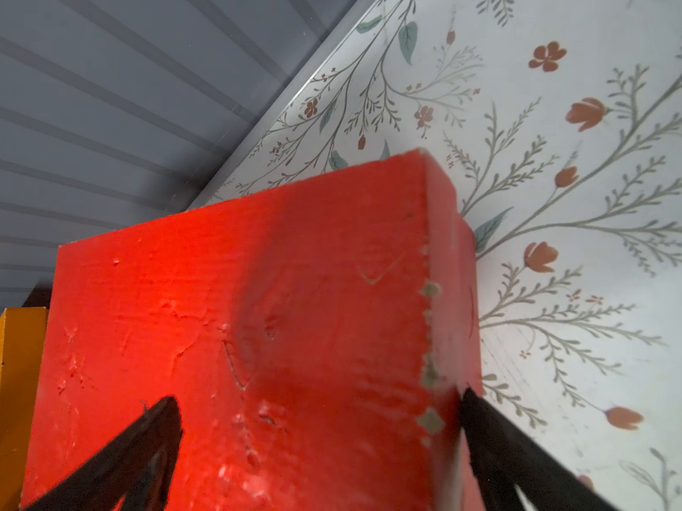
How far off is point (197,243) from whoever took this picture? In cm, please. 12.2cm.
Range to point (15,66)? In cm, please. 20.4cm.
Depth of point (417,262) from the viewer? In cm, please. 7.3cm.
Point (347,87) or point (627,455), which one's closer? Point (627,455).
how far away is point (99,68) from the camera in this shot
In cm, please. 22.9cm.
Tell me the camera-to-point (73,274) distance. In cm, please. 19.9cm.
